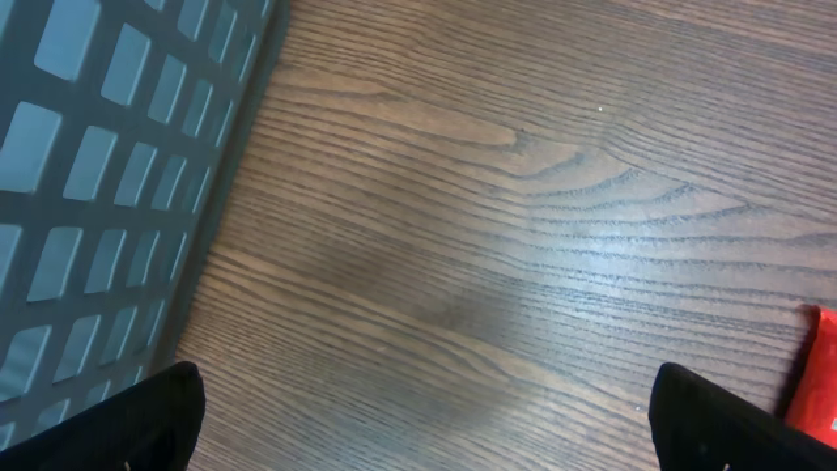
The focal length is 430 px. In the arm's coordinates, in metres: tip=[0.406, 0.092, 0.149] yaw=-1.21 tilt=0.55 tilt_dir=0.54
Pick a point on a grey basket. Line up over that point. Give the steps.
Grey basket: at (135, 73)
Spot straight below the gripper: (447, 315)
Offset right in the image ~ -0.107 m
Offset up in the image ~ 0.096 m
Image right, in the arm's axes = (cos(yaw), sin(yaw)) = (cos(-1.21), sin(-1.21)) = (0.353, -0.936)
Image up, in the arm's axes = (-sin(yaw), cos(yaw)) = (0.936, 0.353)
Move = offset right * image right + offset up * image up = -0.107 * (0.353, -0.936) + 0.096 * (0.936, 0.353) = (0.052, 0.134) m
Target = tip + move = (0.406, 0.092) + (0.052, 0.134) = (0.458, 0.226) m
Distance to move = sqrt(0.052**2 + 0.134**2) = 0.144 m
Lined up to begin with (within 0.02 m)? 0.144 >= 0.02, so no
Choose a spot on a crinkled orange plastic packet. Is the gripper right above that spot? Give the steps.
Crinkled orange plastic packet: at (812, 412)
Spot straight below the gripper: (447, 315)
Offset right in the image ~ 0.184 m
Offset up in the image ~ -0.044 m
Image right, in the arm's axes = (cos(yaw), sin(yaw)) = (cos(-1.21), sin(-1.21)) = (0.353, -0.936)
Image up, in the arm's axes = (-sin(yaw), cos(yaw)) = (0.936, 0.353)
Move = offset right * image right + offset up * image up = 0.184 * (0.353, -0.936) + (-0.044) * (0.936, 0.353) = (0.024, -0.188) m
Target = tip + move = (0.406, 0.092) + (0.024, -0.188) = (0.430, -0.096) m
Distance to move = sqrt(0.024**2 + (-0.188)**2) = 0.190 m
Lined up (within 0.02 m)? 0.190 >= 0.02, so no
